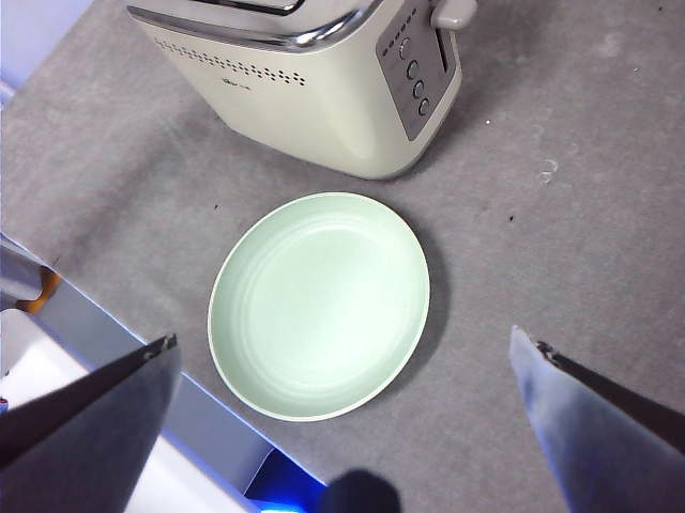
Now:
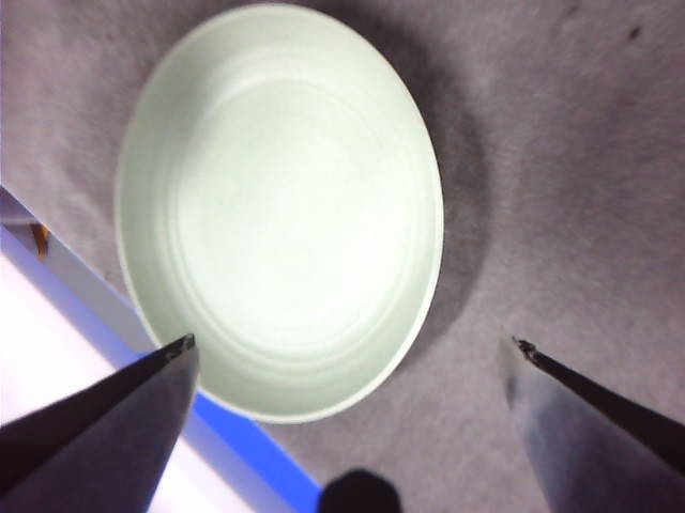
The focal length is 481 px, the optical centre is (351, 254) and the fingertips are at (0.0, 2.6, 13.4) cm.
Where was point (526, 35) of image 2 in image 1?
[463, 217]
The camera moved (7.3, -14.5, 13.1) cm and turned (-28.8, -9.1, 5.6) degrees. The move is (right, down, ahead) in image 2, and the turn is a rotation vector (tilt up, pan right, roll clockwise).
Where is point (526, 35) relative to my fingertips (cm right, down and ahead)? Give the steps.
In image 1: (463, 217)
Lens distortion: small
Without the rotation = (463, 217) rotated by (28.8, 9.1, -5.6) degrees = (562, -92)
Disparity in y = -92 − 35 = -127 px
Pixels from centre = -92 − 254 = -346 px
Depth = (focal length × move down − pixels from centre × move ahead) / disparity = (481 × (-14.5) − (-346) × 13.1) / (-127) = (-6974.5 − (-4532.6)) / (-127) = -2441.9 / (-127) = 19.2 cm
Right of the camera = (x − centre x) × depth / focal length = (526 − 351) × 19.2 / 481 = 7.0 cm
Down from the camera = (y − centre y) × depth / focal length = (35 − 254) × 19.2 / 481 = -8.7 cm
From the fingertips = (right, down, depth) − fingertips = (7.0, -8.7, 19.2) − (0.0, 2.6, 13.4) = (7.0, -11.3, 5.8) cm
Is that point where the fingertips would close? no
